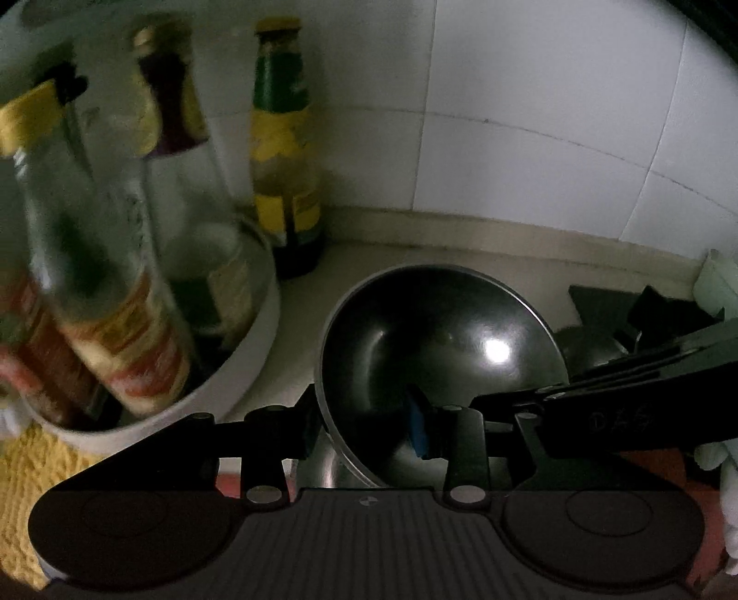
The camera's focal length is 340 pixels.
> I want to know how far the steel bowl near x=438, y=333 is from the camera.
17.3 centimeters.
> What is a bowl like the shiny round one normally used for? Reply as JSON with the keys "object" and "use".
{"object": "bowl", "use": "holding or mixing food"}
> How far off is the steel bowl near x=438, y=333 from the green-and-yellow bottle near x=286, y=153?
21.2 centimeters.
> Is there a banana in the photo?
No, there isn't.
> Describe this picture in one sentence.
A black gripper is at a shiny metal bowl on a counter, with glass bottles on the left and a white tiled wall behind.
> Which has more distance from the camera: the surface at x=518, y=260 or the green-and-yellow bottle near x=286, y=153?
The surface at x=518, y=260.
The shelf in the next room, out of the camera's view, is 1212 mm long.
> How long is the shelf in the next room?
1212 mm
